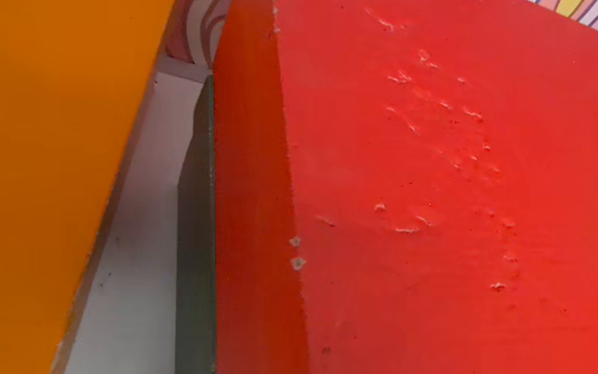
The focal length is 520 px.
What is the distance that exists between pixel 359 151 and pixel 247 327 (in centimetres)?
7.7

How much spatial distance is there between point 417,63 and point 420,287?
4.40 inches

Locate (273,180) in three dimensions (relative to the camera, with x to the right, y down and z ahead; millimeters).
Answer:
(-7, -2, 194)

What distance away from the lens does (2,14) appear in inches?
12.73

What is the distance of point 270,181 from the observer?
197 mm

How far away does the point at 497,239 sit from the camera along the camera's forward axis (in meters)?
0.20

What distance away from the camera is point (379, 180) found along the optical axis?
0.19 m

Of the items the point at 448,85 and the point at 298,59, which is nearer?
the point at 298,59

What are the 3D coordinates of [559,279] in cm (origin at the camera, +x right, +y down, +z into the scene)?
(10.8, 3.6, 19.8)

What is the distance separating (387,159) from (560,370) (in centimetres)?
9.7

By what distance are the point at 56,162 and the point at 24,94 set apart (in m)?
0.04

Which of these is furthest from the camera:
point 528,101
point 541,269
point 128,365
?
point 128,365

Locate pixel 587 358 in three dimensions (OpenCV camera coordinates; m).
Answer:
(0.111, 0.062, 0.181)

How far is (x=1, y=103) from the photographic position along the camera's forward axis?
295mm

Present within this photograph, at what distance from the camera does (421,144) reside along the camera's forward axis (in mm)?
210

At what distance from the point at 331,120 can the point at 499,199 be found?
79 mm

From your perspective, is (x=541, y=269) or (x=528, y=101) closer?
(x=541, y=269)

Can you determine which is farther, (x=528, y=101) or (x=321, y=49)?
(x=528, y=101)

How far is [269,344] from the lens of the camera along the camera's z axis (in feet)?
0.59

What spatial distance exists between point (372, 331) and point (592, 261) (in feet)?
0.40

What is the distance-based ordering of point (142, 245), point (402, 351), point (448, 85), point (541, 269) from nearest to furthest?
point (402, 351) < point (541, 269) < point (448, 85) < point (142, 245)

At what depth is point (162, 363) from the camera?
1.208 ft

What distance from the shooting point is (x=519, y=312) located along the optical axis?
182 mm
